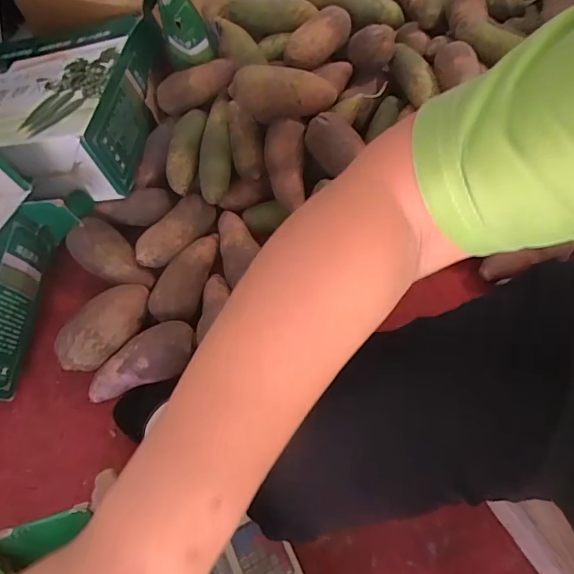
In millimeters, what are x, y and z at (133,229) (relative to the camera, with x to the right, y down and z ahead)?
(-278, -104, 810)

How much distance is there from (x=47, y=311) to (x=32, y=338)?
0.051 m

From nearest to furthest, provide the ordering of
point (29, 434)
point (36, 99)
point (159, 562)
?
point (159, 562) < point (29, 434) < point (36, 99)

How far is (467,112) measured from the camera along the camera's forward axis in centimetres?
17.8

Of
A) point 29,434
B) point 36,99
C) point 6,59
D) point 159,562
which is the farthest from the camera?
point 6,59

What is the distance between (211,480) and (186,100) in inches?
31.11

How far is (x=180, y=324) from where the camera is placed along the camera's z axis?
2.266 feet

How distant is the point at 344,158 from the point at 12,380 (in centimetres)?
62.4

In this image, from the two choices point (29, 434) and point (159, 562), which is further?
point (29, 434)

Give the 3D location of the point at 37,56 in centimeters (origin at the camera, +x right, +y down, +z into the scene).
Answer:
(-48.0, -44.4, 85.9)

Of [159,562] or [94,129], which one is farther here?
[94,129]

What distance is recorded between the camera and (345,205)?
0.646 feet

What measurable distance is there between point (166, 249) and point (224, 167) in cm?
17.0

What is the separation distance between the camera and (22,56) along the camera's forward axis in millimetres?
882

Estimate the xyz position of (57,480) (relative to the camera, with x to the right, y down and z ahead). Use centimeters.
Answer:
(-34.1, 28.7, 66.7)

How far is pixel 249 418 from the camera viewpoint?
18.2cm

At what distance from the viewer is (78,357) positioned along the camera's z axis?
66.7 centimetres

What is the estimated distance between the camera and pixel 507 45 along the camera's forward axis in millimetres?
787

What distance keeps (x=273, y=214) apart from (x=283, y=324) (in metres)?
0.640

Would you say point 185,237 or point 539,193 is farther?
point 185,237

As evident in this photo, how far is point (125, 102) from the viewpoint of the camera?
778 mm

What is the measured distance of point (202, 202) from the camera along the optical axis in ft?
2.546

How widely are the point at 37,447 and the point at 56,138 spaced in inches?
18.49
